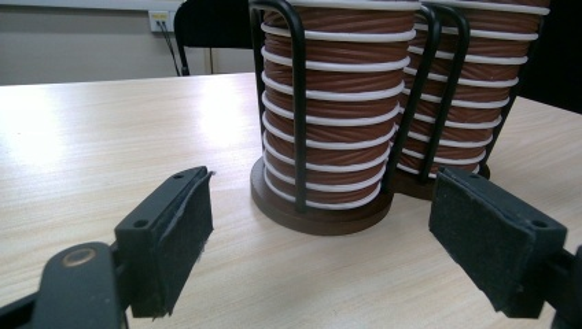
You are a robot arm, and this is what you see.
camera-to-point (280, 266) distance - 165 millimetres
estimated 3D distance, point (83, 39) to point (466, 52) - 1560 millimetres
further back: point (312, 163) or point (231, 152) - point (231, 152)
